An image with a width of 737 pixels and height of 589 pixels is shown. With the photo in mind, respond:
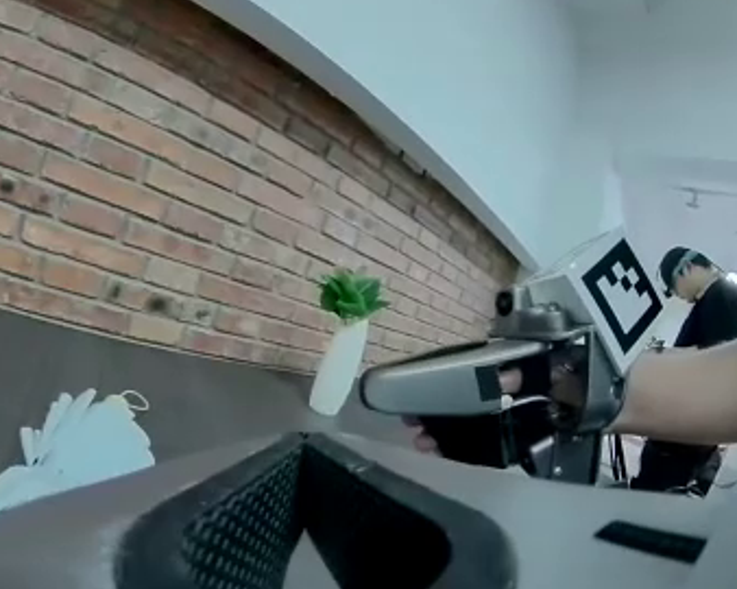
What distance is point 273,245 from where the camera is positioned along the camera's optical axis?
725mm

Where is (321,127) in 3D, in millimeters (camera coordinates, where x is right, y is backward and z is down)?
(-105, -741, -408)

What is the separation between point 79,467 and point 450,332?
4.228 feet

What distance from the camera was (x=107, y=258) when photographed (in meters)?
0.486

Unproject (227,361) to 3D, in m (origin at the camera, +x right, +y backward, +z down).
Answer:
(-0.318, -0.702, 0.157)

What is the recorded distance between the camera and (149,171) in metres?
0.504

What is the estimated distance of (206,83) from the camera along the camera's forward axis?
1.746ft

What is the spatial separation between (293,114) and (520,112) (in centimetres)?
93.3

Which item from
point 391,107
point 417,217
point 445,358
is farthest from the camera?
point 417,217

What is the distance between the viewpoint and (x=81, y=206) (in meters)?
0.434

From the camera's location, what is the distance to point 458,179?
3.121ft

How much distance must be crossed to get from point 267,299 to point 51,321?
1.504 ft

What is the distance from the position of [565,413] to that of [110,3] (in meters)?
0.860

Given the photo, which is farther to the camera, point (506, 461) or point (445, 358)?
point (506, 461)

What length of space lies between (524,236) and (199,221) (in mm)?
1240

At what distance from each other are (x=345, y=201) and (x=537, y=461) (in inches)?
29.79

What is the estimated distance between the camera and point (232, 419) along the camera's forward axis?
0.455 meters

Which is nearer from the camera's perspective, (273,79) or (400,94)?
(273,79)

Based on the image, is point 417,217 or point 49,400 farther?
point 417,217

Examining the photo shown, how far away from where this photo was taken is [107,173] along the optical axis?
453 millimetres

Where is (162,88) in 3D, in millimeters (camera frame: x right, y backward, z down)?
(-377, -478, -395)

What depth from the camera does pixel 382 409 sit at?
0.186m

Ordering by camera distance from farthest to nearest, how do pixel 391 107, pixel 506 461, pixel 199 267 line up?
pixel 391 107, pixel 199 267, pixel 506 461
